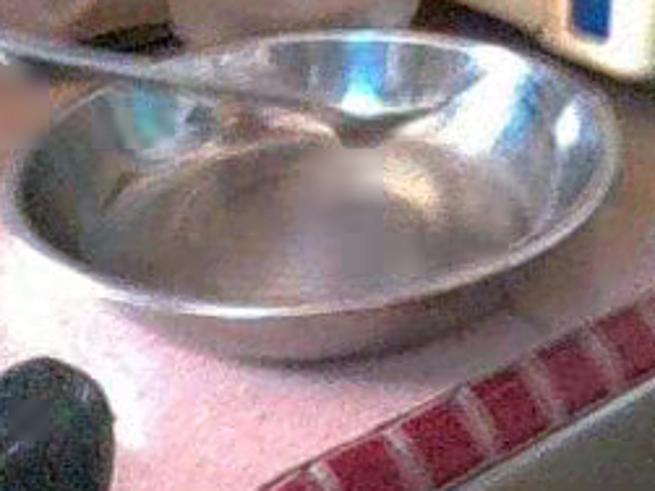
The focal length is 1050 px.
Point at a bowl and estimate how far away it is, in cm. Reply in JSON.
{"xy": [264, 238], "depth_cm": 29.7}
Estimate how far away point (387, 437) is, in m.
0.234
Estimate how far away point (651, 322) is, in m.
0.265
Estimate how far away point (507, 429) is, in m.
0.243
